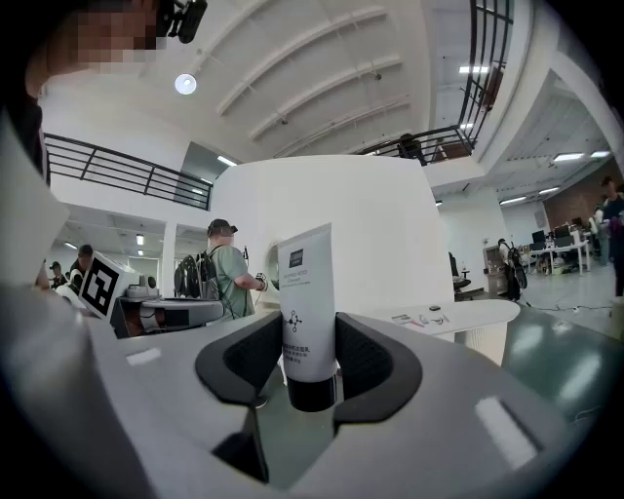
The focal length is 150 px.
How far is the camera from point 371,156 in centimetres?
130.9

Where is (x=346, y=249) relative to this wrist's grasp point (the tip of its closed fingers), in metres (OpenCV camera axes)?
(0.338, -0.005, 1.266)

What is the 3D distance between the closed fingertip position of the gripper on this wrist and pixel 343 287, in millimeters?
1332

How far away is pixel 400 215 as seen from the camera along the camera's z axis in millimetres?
1147

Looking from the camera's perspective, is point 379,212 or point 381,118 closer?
point 379,212

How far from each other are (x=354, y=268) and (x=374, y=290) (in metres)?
0.272

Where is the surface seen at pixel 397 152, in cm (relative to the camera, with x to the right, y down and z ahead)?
(203.2, -217.7, 286.8)

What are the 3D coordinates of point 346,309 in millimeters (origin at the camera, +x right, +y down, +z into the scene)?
(331, 624, 1308)

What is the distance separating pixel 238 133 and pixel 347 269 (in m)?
5.652

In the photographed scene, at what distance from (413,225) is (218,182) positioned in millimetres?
3965

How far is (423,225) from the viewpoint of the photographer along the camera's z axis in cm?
104.2

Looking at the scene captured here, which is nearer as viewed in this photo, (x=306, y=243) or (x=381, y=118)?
(x=306, y=243)

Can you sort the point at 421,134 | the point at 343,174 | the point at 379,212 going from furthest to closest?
1. the point at 421,134
2. the point at 343,174
3. the point at 379,212

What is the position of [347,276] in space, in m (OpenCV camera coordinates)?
(0.337, 0.305, 1.342)

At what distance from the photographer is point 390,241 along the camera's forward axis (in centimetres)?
117.3

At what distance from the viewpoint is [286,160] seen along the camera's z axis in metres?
1.926

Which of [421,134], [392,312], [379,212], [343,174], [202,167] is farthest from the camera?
[202,167]

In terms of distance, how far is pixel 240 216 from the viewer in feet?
7.700

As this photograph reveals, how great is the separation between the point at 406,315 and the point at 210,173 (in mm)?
5230

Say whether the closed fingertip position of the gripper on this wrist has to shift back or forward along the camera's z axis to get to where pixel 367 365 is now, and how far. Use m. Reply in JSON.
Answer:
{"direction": "back", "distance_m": 0.044}

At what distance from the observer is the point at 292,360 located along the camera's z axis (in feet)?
0.297

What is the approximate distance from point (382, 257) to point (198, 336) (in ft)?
4.345

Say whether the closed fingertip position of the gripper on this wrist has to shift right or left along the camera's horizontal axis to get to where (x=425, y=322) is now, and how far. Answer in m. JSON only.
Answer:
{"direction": "right", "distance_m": 0.693}

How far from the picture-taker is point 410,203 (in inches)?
43.54

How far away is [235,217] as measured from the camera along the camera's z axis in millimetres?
2427

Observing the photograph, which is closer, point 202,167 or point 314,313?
point 314,313

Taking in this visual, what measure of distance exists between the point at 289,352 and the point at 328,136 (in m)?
6.178
